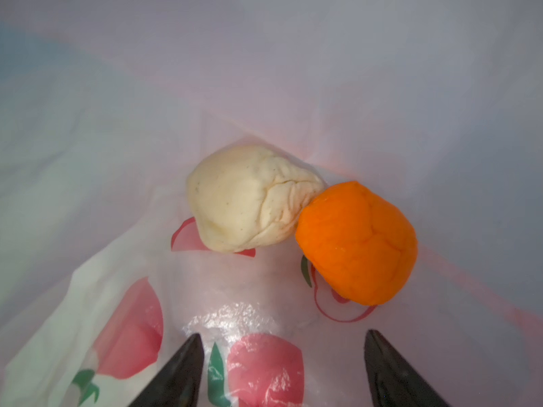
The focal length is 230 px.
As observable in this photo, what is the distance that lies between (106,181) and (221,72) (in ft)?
0.497

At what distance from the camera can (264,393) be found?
0.142 metres

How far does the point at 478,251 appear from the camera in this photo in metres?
0.160

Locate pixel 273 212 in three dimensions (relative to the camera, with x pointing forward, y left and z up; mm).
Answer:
(142, -2, -6)

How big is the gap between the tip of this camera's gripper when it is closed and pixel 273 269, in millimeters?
77

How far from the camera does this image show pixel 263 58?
0.252 metres

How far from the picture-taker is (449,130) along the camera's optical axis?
199 mm

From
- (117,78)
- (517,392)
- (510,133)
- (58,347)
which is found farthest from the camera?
(117,78)

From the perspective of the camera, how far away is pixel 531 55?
0.221 m

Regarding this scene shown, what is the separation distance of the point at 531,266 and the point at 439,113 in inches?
5.27

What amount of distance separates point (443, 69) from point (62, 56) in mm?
417

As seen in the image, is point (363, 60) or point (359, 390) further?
point (363, 60)

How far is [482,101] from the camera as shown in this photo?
20.7 centimetres

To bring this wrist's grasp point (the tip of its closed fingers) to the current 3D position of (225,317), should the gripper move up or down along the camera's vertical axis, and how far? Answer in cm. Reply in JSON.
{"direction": "down", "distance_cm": 2.2}

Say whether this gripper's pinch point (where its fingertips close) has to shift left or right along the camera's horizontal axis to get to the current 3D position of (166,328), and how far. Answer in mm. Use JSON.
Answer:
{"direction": "left", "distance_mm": 77}

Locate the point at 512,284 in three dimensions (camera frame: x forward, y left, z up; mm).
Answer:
(150, -168, -53)

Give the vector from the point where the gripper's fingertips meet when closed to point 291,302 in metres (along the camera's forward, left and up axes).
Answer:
(0.068, -0.012, -0.012)

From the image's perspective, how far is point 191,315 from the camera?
0.538ft

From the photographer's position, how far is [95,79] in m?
0.263

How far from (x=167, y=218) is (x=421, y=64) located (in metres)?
0.280

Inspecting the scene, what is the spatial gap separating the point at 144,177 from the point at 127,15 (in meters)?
0.225

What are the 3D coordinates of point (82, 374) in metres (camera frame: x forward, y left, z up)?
(0.158, 0.129, -0.110)

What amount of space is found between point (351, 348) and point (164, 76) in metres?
0.294

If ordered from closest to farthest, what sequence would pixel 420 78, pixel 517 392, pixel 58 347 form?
pixel 517 392, pixel 58 347, pixel 420 78

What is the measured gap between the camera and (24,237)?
0.656 feet

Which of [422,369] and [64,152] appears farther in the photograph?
[64,152]

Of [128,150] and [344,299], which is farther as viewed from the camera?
[128,150]
